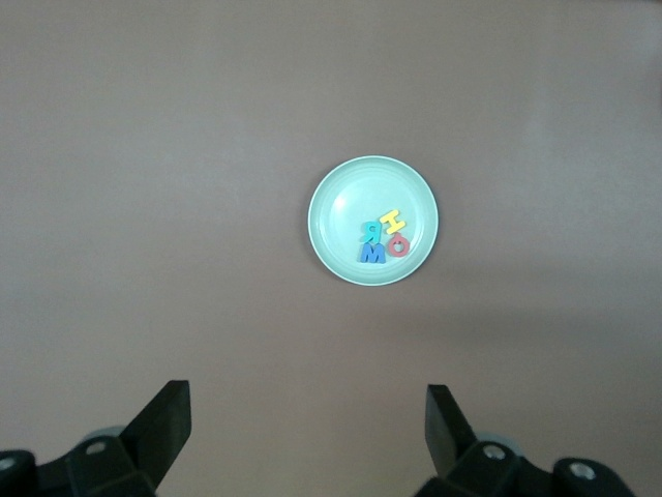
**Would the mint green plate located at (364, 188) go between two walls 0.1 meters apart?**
Nope.

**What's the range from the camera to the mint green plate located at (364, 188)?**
Around 0.634 meters.

